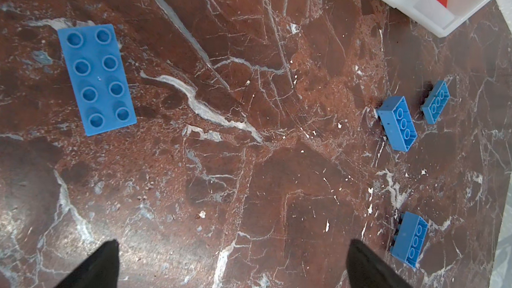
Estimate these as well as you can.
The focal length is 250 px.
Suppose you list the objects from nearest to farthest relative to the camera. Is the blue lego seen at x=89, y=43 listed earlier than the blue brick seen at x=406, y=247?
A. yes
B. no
A
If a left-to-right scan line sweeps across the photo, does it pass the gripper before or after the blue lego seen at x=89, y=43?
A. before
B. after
B
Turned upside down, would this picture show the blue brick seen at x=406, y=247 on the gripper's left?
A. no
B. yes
B
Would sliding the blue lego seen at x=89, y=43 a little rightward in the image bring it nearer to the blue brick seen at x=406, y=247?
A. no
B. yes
B
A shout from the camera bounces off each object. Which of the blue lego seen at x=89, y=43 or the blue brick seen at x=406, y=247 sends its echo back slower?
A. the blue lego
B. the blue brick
B
